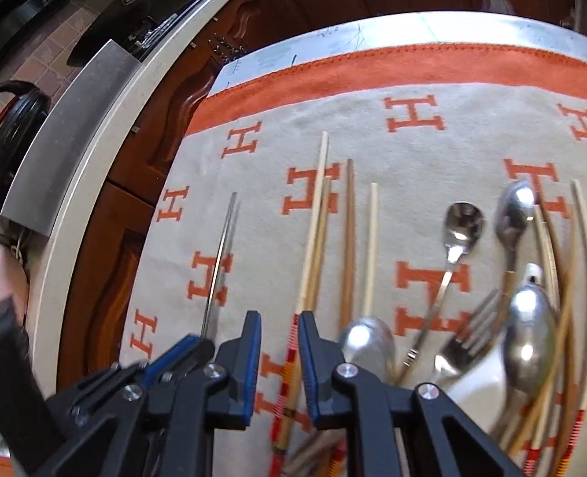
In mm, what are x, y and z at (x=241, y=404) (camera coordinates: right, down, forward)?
(-15, 48, 66)

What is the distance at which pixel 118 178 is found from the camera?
327 millimetres

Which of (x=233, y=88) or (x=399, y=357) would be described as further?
(x=233, y=88)

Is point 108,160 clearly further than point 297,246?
Yes

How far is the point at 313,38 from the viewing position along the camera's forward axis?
1.013ft

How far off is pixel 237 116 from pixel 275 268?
8.00 inches

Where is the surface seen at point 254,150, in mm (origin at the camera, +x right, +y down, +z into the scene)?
(-37, -87, 255)

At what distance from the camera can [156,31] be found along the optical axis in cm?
48.4

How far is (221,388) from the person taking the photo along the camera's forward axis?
70mm

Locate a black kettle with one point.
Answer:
[0, 144]

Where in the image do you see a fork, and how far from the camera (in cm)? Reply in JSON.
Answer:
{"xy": [469, 335], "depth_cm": 12.1}

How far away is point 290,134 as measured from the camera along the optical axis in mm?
240

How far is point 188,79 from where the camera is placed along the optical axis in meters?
0.43

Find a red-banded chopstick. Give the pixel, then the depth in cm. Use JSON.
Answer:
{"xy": [291, 360], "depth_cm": 16.3}

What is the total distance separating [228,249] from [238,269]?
0.02 metres

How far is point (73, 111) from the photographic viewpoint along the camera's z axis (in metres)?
0.27

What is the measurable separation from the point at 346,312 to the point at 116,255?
0.34 m

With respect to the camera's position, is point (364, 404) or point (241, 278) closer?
point (364, 404)

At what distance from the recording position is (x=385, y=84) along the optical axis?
8.41 inches

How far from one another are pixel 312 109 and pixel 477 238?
18.8 cm
